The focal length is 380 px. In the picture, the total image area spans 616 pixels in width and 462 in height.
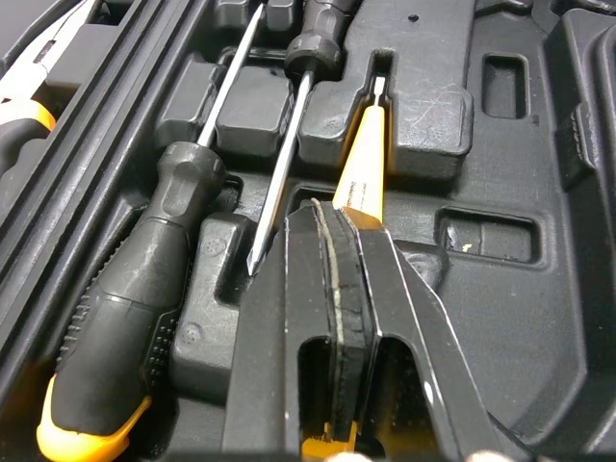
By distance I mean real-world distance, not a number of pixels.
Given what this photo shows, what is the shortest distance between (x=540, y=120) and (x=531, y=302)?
6.1 centimetres

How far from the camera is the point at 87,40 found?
13.5 centimetres

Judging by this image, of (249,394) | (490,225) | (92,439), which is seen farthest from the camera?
(490,225)

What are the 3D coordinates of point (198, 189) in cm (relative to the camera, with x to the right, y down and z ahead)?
(-3.0, -1.1, 10.6)

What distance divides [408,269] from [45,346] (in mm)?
85

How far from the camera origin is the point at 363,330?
0.058m

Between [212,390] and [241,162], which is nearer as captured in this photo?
[212,390]

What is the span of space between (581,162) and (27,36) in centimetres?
19.4

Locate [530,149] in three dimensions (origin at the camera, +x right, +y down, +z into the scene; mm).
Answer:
(70, -25, 117)

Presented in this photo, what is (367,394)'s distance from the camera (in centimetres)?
6.0

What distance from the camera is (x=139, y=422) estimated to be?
0.310 feet

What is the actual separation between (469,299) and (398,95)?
0.064 m

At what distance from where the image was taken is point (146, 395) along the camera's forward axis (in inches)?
3.42

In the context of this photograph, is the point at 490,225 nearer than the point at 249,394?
No

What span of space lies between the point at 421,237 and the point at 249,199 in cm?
5.3

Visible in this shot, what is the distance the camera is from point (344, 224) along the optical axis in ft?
0.265

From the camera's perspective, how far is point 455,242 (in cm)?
11.1

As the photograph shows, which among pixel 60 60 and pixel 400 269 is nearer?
pixel 400 269

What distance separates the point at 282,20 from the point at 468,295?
11.6cm

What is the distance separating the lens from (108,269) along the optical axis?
9.1 centimetres

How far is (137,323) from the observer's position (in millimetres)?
85

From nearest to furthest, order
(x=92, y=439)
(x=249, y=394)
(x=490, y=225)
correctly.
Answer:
(x=249, y=394) → (x=92, y=439) → (x=490, y=225)

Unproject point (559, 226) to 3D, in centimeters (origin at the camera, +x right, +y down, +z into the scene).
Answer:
(7.1, -0.1, 10.5)
